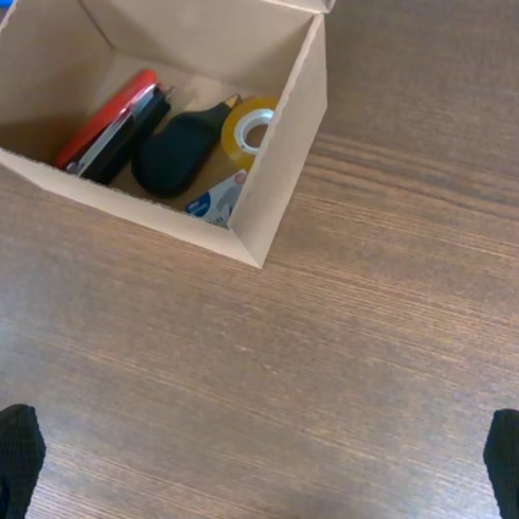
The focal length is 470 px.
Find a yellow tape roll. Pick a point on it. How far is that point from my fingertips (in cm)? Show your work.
Where the fingertips would meet: pixel (264, 429), depth ≈ 9.5 cm
Yellow tape roll: pixel (255, 110), depth ≈ 34.2 cm
Forward = object depth − fingertip depth = 34.2 − 9.5 = 24.7 cm
Right of the fingertips ≈ -0.7 cm
Down from the fingertips ≈ -14.3 cm
Straight-line distance = √(forward² + right² + down²) = √(24.7² + (-0.7)² + (-14.3)²) = 28.5 cm
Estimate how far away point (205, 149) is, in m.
0.35
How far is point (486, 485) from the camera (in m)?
0.29
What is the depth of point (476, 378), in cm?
29.9
